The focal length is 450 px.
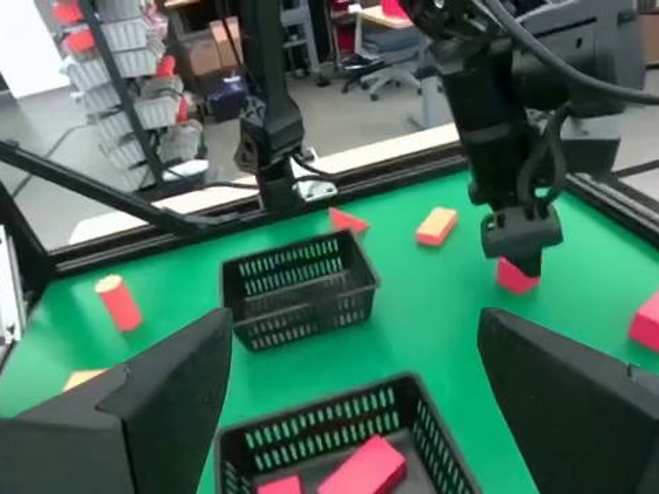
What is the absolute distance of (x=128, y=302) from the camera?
1.563ft

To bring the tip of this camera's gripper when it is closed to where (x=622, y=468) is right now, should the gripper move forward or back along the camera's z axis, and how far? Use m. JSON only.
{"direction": "back", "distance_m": 0.044}

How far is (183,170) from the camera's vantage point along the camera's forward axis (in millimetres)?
2531

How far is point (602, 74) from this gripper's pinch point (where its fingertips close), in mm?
264

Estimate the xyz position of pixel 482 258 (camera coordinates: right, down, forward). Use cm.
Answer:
(16.5, 1.3, 48.8)

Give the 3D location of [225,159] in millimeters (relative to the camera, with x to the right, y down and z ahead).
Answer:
(-666, -557, 2829)

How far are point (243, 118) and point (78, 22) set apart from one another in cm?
201.3

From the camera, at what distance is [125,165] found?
242.5 cm

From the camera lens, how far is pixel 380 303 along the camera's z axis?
45.8 cm

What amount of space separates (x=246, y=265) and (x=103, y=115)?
224.3cm

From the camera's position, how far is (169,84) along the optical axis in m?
2.543

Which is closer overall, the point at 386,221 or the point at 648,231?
the point at 648,231

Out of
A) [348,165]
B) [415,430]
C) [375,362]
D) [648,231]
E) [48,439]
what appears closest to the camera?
[48,439]

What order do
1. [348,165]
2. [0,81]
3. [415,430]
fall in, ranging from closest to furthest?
1. [415,430]
2. [348,165]
3. [0,81]

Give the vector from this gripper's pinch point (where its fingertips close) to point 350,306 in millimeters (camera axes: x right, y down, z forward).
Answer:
(14, 37, 306)

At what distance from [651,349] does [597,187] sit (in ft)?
0.766

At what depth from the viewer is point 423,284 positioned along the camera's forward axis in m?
0.471

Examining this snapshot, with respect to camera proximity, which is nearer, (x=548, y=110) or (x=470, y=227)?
(x=548, y=110)

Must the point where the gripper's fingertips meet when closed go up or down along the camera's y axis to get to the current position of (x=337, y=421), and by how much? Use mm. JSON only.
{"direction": "down", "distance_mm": 108}

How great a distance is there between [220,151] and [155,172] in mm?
622

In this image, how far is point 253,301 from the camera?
48.9cm

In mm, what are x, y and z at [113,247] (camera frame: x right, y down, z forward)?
(-307, 1, 617)

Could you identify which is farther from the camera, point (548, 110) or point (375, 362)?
point (375, 362)

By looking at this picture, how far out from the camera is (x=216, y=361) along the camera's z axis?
91 millimetres

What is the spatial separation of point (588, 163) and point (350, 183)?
352mm

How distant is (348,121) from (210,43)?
131.1cm

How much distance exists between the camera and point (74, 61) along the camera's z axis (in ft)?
6.794
